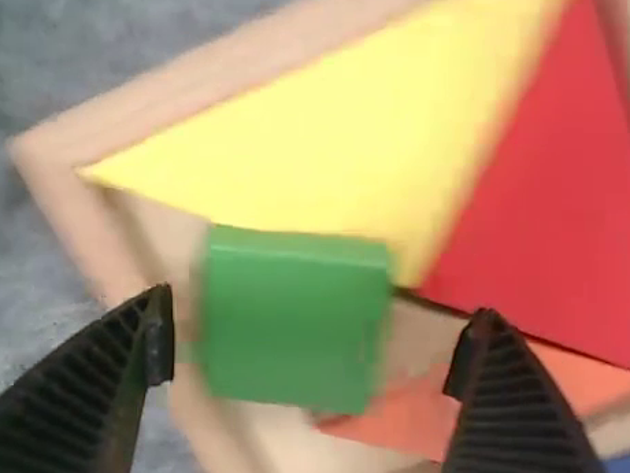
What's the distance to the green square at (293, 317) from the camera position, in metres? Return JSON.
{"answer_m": 0.12}
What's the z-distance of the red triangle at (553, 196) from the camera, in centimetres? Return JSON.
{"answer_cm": 12}
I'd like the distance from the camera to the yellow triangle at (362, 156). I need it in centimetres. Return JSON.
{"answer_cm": 12}
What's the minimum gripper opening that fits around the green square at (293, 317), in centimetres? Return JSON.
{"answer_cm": 4}
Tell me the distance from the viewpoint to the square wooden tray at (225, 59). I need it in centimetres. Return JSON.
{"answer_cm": 11}
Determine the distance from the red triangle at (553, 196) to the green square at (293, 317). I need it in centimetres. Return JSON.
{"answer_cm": 6}
